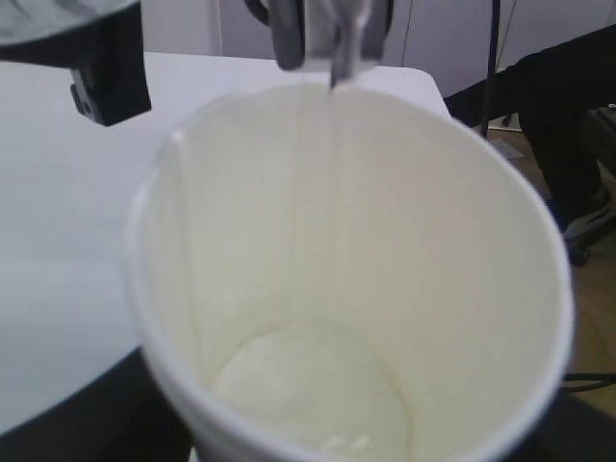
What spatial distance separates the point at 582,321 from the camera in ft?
3.925

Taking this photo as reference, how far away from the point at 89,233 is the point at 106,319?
72 mm

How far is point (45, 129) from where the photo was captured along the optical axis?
15.10 inches

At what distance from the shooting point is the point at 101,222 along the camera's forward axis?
293 millimetres

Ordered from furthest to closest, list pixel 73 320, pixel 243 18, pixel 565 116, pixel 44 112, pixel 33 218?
pixel 243 18, pixel 565 116, pixel 44 112, pixel 33 218, pixel 73 320

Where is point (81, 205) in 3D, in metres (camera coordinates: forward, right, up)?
(0.306, -0.146, 0.006)

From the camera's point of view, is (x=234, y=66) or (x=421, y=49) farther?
(x=421, y=49)

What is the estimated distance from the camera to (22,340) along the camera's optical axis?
22.1 centimetres

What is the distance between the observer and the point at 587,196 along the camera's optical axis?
53.04 inches

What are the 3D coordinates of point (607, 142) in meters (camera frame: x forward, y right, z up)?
(0.336, 0.211, 0.051)

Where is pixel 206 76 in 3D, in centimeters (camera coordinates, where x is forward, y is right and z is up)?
(49.1, -10.5, 14.4)

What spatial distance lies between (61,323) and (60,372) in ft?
0.096

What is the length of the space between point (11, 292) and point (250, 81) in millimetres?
313

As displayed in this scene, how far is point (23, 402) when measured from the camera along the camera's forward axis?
19.7cm

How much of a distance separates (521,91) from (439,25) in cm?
70.7

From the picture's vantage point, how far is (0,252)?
267 millimetres

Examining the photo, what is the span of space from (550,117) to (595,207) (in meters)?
0.312

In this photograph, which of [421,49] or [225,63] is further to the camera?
[421,49]

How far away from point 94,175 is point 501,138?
1.880 metres

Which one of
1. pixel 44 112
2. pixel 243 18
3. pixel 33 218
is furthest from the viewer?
pixel 243 18

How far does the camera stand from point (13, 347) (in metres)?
0.218

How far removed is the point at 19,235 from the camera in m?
0.280

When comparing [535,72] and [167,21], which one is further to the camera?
[167,21]
